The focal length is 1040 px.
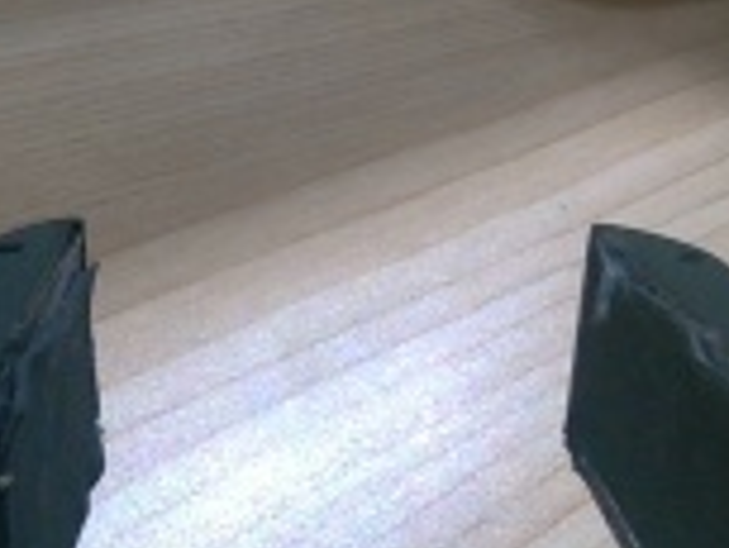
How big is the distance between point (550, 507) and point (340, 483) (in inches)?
1.33

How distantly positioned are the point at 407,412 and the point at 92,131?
7.7 centimetres

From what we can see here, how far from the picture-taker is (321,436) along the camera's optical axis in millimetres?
160

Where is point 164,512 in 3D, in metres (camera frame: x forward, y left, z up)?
(0.144, 0.029, -0.034)

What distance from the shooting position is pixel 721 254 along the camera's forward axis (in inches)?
8.44

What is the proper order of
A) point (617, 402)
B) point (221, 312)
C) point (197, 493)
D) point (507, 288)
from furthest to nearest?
point (507, 288) → point (221, 312) → point (197, 493) → point (617, 402)

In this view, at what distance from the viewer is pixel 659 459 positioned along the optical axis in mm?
94

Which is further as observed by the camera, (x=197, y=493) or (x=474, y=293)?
(x=474, y=293)

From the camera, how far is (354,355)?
17.1 cm

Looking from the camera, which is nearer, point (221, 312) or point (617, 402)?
point (617, 402)

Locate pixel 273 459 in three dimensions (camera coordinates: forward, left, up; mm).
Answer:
(154, 14, -28)

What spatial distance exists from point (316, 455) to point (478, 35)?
12.0 cm

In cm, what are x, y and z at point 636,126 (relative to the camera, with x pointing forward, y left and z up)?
(23.3, -5.9, 3.2)

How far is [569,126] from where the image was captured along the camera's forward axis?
8.94 inches

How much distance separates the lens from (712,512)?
0.086 m

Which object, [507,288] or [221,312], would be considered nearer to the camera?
[221,312]

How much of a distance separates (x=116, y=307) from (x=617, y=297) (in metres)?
0.090

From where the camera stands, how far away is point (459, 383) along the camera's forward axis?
17.4 cm

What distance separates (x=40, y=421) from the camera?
0.087 meters

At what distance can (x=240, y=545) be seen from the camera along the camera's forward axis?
0.144 m

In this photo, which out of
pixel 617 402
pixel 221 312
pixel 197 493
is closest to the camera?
pixel 617 402

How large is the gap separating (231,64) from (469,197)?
0.055 m

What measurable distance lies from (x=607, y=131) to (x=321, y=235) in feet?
0.254
